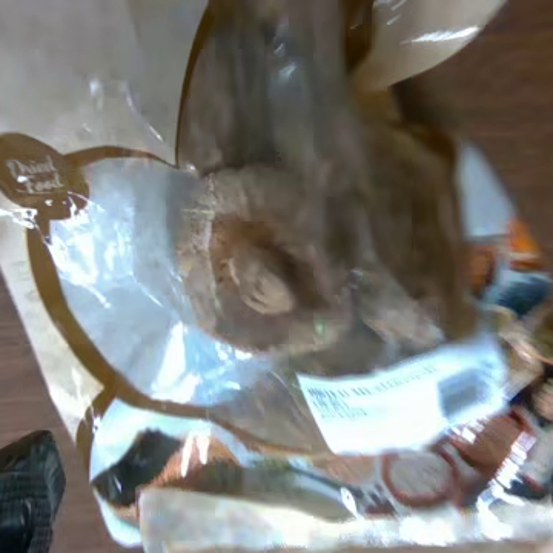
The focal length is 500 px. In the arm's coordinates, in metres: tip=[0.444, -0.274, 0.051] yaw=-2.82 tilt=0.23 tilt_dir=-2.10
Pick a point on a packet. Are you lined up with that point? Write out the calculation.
Packet: pixel (280, 284)
Where the gripper would land: (289, 389)
Error right in the picture ≈ -0.003 m
Error up in the picture ≈ 0.028 m
Picture right, in the arm's axes = (cos(yaw), sin(yaw)) = (cos(-2.82), sin(-2.82)) = (-0.949, -0.316)
Picture up, in the arm's axes = (-sin(yaw), cos(yaw)) = (0.316, -0.949)
Move = error right × picture right + error up × picture up = -0.003 × (-0.949, -0.316) + 0.028 × (0.316, -0.949) = (0.012, -0.026) m
New position = tip + move = (0.444, -0.274) + (0.012, -0.026) = (0.456, -0.300) m
Length of the move = √(0.012² + (-0.026)²) = 0.029 m
Lined up (within 0.02 m)? 0.029 ≥ 0.02, so no
